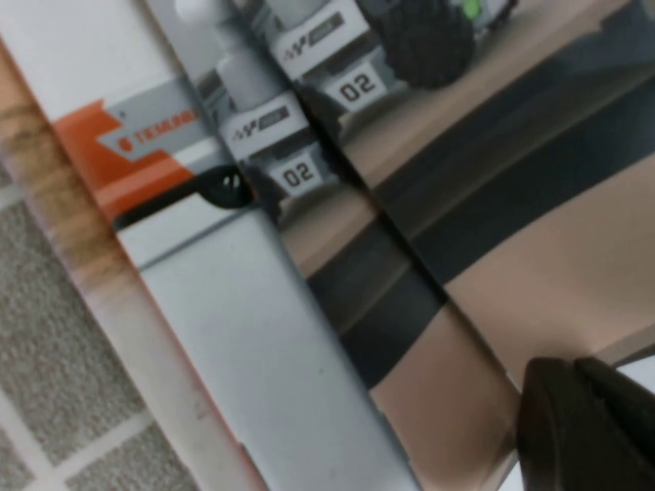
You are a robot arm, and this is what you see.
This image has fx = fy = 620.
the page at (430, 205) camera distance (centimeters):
11.5
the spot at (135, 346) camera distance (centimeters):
9.3
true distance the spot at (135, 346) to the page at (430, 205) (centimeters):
5.7
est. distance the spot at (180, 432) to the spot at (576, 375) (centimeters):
6.5
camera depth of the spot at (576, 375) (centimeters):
10.3
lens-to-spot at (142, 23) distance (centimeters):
9.3
